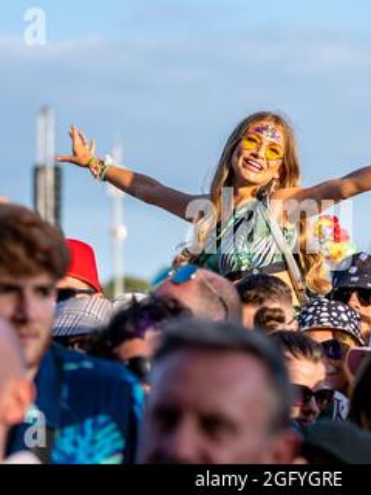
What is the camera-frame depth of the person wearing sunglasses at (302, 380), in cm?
607.4
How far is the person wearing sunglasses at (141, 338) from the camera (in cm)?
477.3
